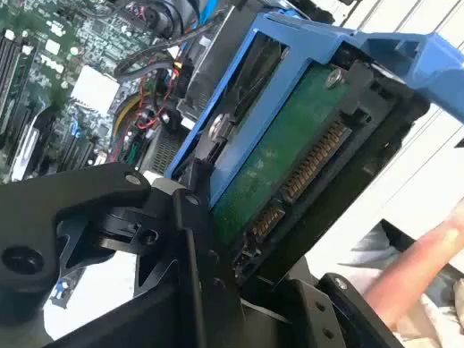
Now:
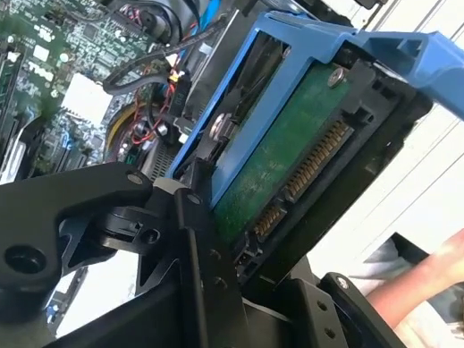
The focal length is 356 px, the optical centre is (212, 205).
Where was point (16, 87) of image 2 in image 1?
[29, 78]
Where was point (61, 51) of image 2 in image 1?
[71, 45]
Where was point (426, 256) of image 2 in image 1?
[413, 242]
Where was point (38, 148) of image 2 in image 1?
[49, 136]
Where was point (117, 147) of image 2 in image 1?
[123, 134]
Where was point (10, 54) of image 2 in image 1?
[24, 47]
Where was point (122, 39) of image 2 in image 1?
[128, 34]
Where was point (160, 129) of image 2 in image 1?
[163, 116]
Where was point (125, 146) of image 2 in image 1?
[130, 134]
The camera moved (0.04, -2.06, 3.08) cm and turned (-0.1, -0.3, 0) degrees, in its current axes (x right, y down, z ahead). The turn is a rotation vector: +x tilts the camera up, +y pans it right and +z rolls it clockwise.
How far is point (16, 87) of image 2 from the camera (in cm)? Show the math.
Match in image 1: (29, 78)
Lens distortion: small
Corrected for the turn = (29, 78) rotated by (0.1, 0.3, 0) degrees = (31, 78)
Disparity in x = 31 − 16 = 15 px
Pixels from centre = 31 − 212 = -181 px
Depth = (focal length × move right − pixels from centre × move ahead) / disparity = (356 × 0.04 − (-181) × 3.08) / 15 = (14.24 − (-557.48)) / 15 = 571.72 / 15 = 38.1 cm
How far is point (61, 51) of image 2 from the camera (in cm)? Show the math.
Match in image 1: (71, 45)
Lens distortion: small
Corrected for the turn = (71, 45) rotated by (0.1, 0.3, 0) degrees = (73, 45)
Disparity in x = 73 − 61 = 12 px
Pixels from centre = 73 − 212 = -139 px
Depth = (focal length × move right − pixels from centre × move ahead) / disparity = (356 × 0.04 − (-139) × 3.08) / 12 = (14.24 − (-428.12)) / 12 = 442.36 / 12 = 36.9 cm
